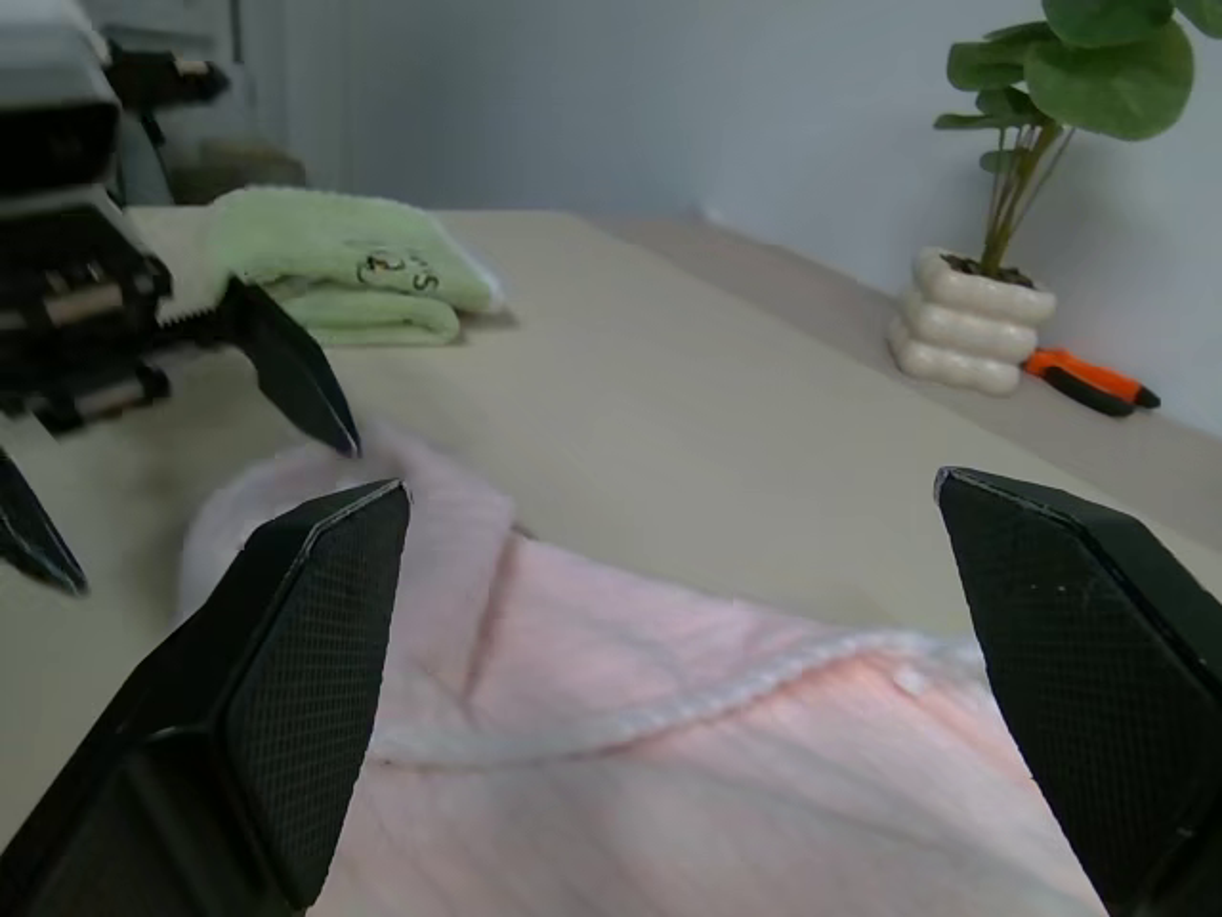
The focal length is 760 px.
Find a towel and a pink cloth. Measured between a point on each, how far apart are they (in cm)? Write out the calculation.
Towel: at (367, 268), depth: about 41.5 cm
Pink cloth: at (604, 740), depth: about 21.0 cm
Offset in the image plane: about 22.5 cm
Depth offset = 41.5 - 21.0 = 20.5 cm
Straight-line distance = sqrt(offset in the image plane^2 + depth offset^2) = sqrt(22.5^2 + 20.5^2) = 30.4 cm
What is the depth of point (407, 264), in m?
0.43
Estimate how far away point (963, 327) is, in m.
0.53
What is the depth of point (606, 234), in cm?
73.9
